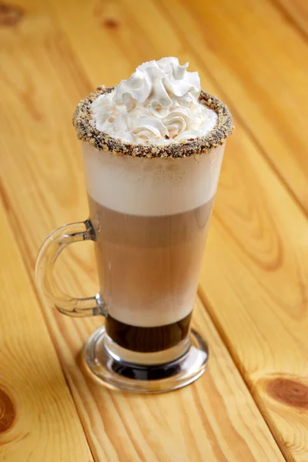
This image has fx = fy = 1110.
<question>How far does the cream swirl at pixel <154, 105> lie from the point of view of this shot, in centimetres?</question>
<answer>~58.7 centimetres.</answer>
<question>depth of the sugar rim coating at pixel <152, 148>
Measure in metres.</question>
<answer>~0.565 metres.</answer>
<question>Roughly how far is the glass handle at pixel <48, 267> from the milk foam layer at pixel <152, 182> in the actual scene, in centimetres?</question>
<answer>~10.1 centimetres.</answer>
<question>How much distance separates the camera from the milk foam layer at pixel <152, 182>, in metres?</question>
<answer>~0.579 metres.</answer>
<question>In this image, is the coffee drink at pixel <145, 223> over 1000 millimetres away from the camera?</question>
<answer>Nope.</answer>
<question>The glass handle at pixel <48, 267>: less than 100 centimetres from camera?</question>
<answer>Yep.</answer>
